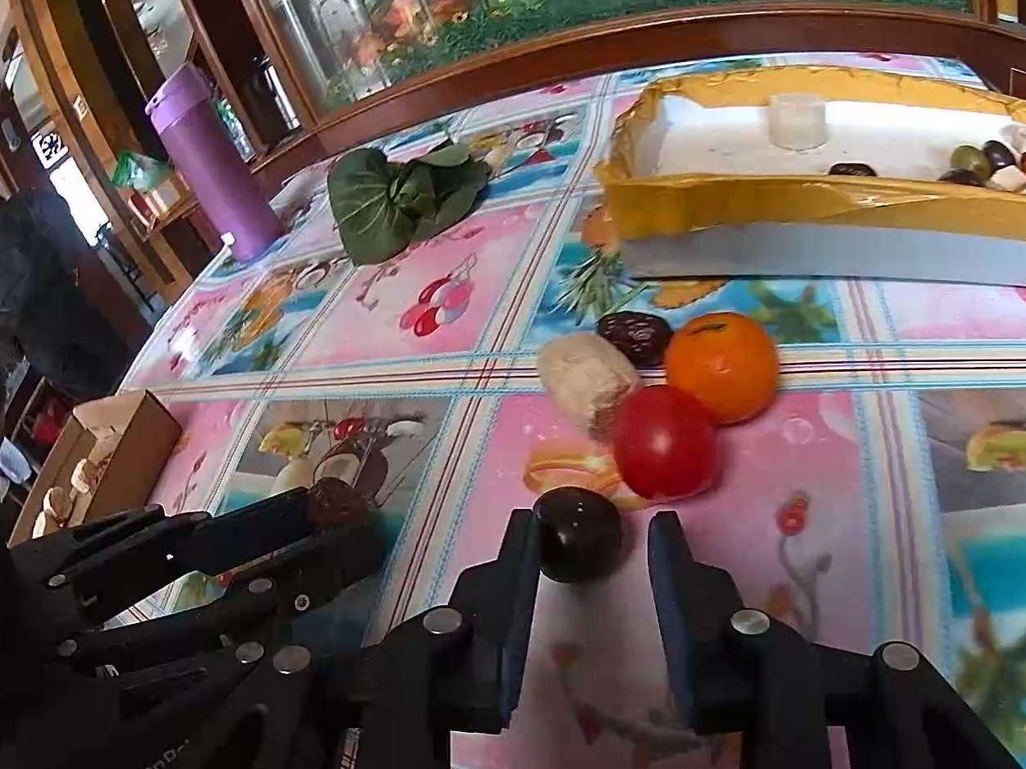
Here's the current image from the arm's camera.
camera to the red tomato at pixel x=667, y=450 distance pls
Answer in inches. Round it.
5

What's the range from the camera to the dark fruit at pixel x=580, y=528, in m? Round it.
0.13

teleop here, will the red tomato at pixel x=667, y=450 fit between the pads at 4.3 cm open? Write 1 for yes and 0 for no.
1

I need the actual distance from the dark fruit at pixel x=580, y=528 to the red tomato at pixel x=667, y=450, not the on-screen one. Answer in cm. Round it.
3

